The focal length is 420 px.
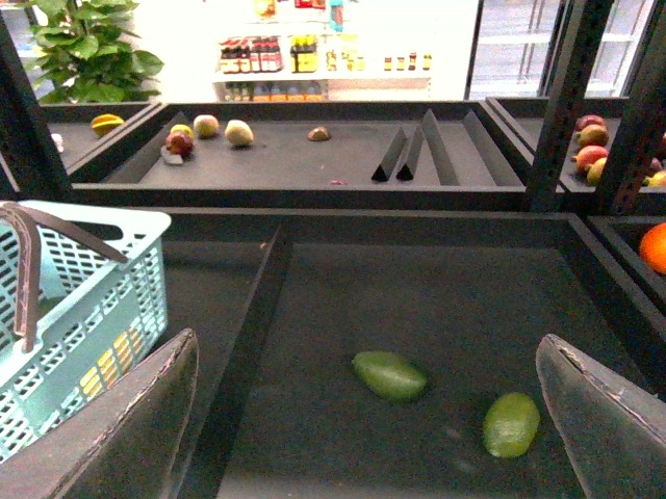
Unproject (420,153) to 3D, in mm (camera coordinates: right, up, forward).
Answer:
(272, 315, 1289)

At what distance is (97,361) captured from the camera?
1.588 feet

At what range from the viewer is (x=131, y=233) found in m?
0.563

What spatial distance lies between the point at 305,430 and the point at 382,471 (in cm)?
10.6

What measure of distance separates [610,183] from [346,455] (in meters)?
0.719

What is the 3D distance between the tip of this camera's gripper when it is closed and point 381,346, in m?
0.547

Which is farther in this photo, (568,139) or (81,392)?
(568,139)

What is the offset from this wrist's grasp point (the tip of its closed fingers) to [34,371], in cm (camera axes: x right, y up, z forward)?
(-28.4, -8.6, 27.9)

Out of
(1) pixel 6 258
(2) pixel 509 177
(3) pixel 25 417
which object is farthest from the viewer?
(2) pixel 509 177

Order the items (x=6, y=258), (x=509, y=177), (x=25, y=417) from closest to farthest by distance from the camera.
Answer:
(x=25, y=417) < (x=6, y=258) < (x=509, y=177)

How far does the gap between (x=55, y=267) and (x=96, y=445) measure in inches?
27.43

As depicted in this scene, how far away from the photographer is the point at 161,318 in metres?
0.633

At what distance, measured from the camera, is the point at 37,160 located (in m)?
0.917

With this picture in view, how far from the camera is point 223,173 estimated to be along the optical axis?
119.8 centimetres

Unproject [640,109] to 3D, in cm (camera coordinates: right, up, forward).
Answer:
(53.0, 25.0, 70.8)

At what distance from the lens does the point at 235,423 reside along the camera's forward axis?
0.524 m

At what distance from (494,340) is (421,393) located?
0.173 metres

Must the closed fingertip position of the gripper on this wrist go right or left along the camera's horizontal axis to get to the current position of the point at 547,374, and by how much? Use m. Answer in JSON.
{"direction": "right", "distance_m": 0.042}

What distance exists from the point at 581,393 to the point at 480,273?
73.6 cm

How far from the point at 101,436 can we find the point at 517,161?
1161mm

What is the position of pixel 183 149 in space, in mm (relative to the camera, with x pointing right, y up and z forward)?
(-474, 333, 1306)

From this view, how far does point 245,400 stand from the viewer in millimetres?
554

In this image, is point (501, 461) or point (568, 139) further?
point (568, 139)

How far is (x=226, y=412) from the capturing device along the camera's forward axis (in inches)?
20.26

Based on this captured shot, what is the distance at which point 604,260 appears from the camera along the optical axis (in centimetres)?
70.0

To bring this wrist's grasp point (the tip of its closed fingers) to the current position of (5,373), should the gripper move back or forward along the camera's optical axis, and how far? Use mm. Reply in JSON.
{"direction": "forward", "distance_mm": 243}

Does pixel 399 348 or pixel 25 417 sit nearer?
pixel 25 417
